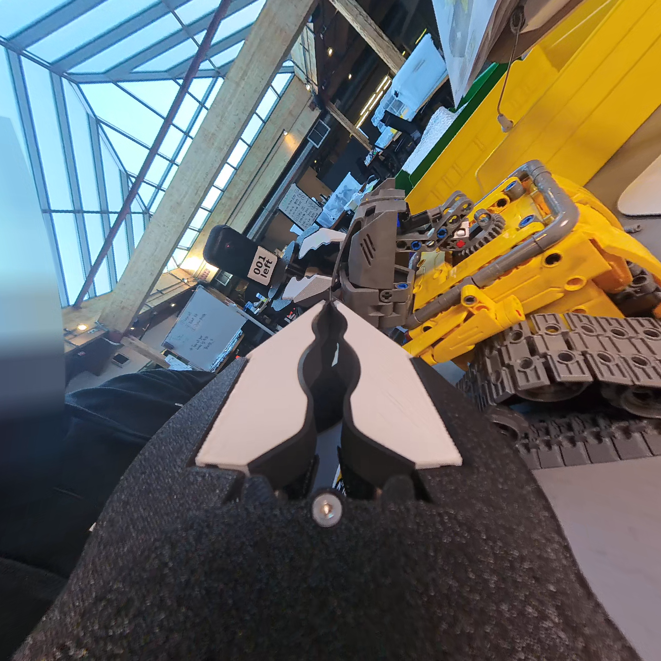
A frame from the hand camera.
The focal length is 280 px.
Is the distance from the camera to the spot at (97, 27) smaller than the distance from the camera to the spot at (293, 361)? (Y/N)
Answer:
N.
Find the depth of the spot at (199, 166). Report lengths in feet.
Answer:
The z-distance from the camera to the spot at (199, 166) is 15.1 feet.
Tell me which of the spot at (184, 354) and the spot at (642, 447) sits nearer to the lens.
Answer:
In this photo, of the spot at (184, 354) and the spot at (642, 447), the one closer to the camera is the spot at (642, 447).
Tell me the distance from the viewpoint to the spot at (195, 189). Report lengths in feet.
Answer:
The spot at (195, 189) sits 15.5 feet from the camera.
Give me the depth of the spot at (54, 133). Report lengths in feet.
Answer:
The spot at (54, 133) is at a depth of 14.4 feet.
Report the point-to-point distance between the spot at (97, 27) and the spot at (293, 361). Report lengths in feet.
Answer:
Between the spot at (97, 27) and the spot at (293, 361), the distance is 22.1 feet.
